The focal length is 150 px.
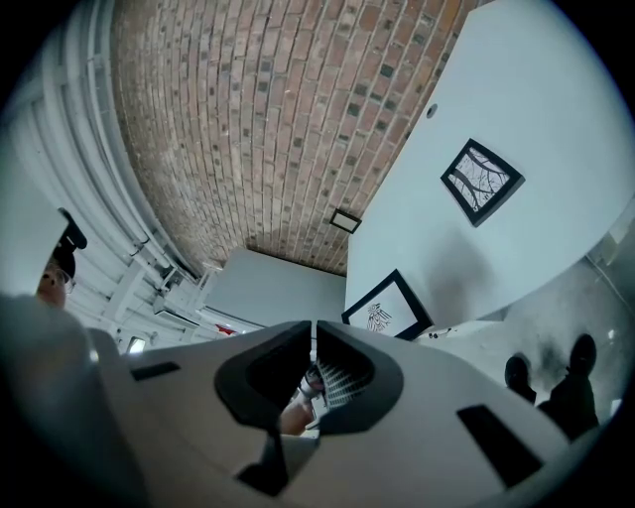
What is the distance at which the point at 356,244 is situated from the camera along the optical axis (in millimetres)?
762

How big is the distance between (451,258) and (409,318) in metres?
0.150

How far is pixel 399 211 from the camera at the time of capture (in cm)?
44.0

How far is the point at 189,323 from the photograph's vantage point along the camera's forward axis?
2.138 m

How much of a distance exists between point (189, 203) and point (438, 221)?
1418 mm

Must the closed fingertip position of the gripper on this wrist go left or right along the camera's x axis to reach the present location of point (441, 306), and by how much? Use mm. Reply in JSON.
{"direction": "right", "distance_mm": 239}

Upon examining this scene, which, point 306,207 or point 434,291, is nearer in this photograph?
point 434,291

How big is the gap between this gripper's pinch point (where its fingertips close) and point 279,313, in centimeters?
89.5

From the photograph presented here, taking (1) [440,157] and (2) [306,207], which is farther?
(2) [306,207]

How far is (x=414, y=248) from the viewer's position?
335 millimetres

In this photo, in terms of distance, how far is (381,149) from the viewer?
51.6 centimetres

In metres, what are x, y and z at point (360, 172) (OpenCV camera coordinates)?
(0.206, -0.349, 0.613)

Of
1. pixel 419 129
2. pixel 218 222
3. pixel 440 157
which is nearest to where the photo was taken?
pixel 440 157

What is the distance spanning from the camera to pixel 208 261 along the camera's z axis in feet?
5.067

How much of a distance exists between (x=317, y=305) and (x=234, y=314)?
0.537 metres

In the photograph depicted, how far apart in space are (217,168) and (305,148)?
50.7 cm

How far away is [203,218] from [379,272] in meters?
1.274

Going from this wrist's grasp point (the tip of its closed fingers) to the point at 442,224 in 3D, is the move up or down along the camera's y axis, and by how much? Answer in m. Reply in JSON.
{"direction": "up", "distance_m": 0.107}

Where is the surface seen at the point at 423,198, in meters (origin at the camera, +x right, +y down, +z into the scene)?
(0.287, -0.135, 0.336)

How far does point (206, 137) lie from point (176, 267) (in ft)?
6.041

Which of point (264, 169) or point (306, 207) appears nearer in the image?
point (264, 169)

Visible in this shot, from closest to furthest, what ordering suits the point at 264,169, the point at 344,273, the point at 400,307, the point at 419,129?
the point at 400,307 < the point at 419,129 < the point at 264,169 < the point at 344,273

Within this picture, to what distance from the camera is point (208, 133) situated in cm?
53.3

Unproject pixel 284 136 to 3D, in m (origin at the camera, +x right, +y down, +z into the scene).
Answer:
(-0.128, -0.481, 0.541)

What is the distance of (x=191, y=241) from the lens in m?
1.340

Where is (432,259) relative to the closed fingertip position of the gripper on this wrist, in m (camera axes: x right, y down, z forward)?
(0.256, -0.033, 0.164)

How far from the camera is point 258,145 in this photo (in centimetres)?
57.9
